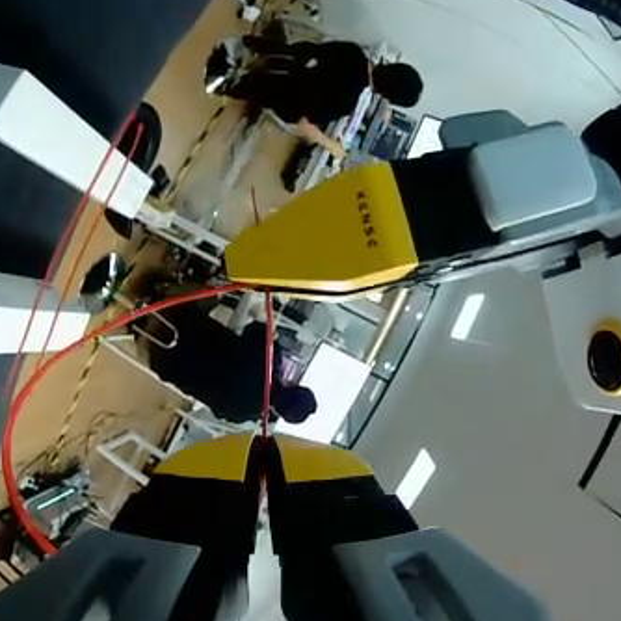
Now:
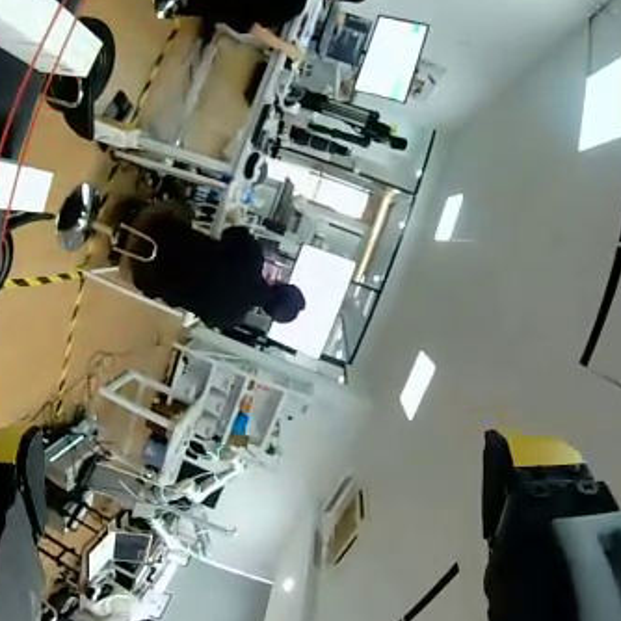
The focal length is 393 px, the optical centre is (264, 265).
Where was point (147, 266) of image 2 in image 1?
[164, 354]
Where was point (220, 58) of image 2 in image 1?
[263, 140]
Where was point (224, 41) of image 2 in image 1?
[268, 126]
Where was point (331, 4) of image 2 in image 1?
[380, 101]
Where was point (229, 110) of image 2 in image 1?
[266, 190]
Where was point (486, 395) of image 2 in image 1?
[481, 503]
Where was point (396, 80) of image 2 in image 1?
hidden
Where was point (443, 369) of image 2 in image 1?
[442, 469]
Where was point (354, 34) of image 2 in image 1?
[397, 132]
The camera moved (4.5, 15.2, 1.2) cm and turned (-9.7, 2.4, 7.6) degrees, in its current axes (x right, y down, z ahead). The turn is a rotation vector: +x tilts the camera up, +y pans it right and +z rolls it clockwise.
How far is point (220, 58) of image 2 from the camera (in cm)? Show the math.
Match in image 1: (263, 140)
Lens distortion: too large to triangulate
Estimated depth ≈ 287.4 cm
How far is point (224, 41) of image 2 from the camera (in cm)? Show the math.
Match in image 1: (268, 126)
Lens distortion: too large to triangulate
Estimated depth ≈ 278.3 cm
